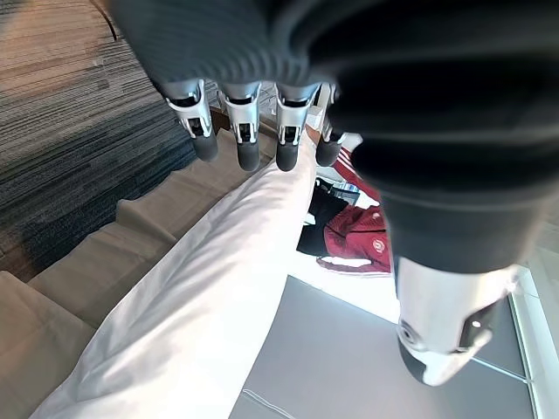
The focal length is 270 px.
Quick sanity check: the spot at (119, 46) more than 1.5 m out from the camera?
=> No.
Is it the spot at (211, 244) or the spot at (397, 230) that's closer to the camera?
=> spot at (397, 230)
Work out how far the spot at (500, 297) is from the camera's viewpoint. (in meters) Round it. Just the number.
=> 0.07
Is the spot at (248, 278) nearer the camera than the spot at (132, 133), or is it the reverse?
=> spot at (248, 278)
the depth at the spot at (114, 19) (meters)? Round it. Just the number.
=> 0.07
